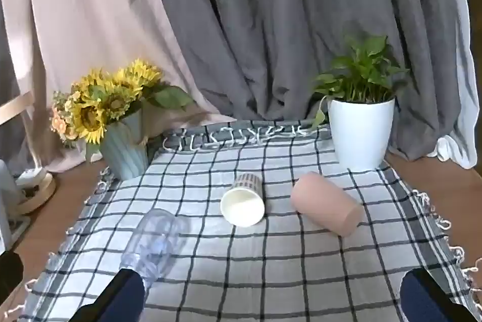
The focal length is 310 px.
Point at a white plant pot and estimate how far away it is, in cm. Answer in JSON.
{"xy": [361, 135], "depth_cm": 58.2}
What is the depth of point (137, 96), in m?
0.600
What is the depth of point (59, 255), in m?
0.489
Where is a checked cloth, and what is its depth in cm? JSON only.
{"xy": [267, 315], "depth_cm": 37.0}
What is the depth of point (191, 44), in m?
0.679
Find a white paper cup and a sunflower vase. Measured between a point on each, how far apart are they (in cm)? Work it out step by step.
White paper cup: at (243, 201), depth ≈ 50.8 cm
Sunflower vase: at (126, 150), depth ≈ 66.5 cm
Difference across the image ≈ 30.9 cm
Depth difference = 66.5 - 50.8 = 15.7 cm
Distance = sqrt(difference across the image^2 + depth difference^2) = sqrt(30.9^2 + 15.7^2) = 34.7 cm
